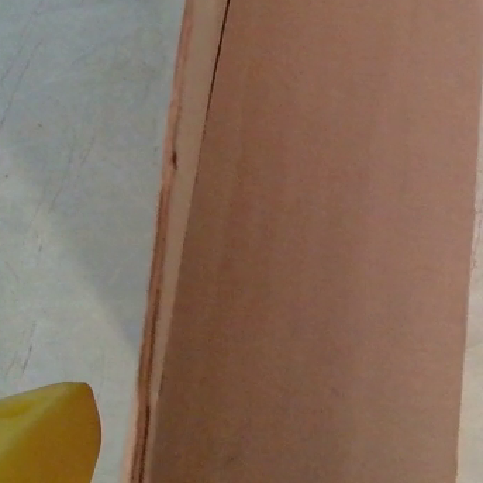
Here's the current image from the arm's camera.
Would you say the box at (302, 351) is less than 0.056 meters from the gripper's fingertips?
Yes
